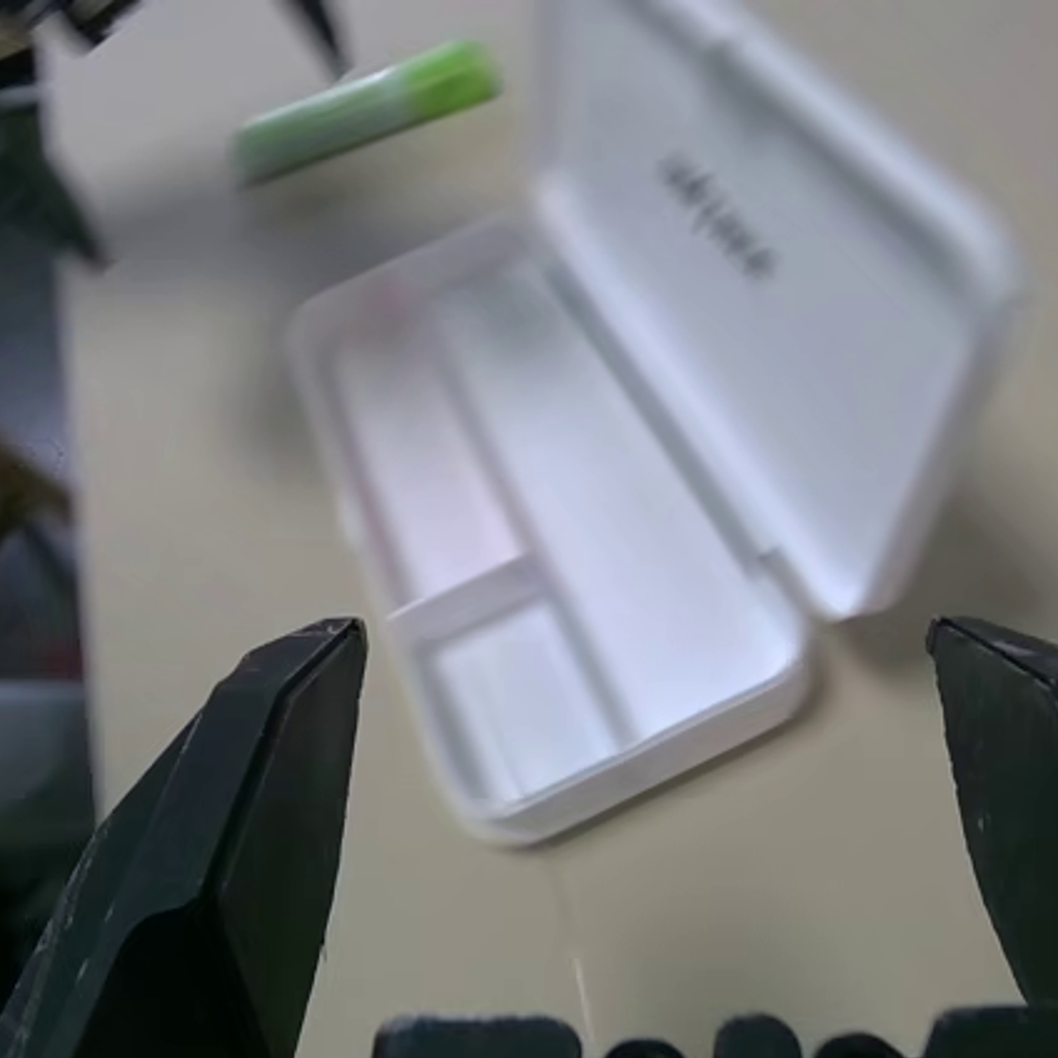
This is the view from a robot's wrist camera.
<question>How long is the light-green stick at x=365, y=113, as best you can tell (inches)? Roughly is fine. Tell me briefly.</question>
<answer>I'd say 4in.</answer>
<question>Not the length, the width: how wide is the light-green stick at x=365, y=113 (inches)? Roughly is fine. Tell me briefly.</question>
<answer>Just about 1in.</answer>
